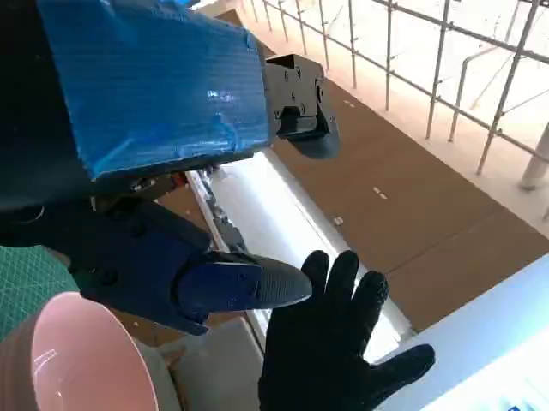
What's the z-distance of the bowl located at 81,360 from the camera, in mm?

324 millimeters

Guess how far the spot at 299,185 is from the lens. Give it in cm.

247.0 centimeters

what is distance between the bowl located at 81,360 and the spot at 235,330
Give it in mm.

1260 millimeters

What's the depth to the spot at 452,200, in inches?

79.4 inches

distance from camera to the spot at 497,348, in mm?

845 millimeters

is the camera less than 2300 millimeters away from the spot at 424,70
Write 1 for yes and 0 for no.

0

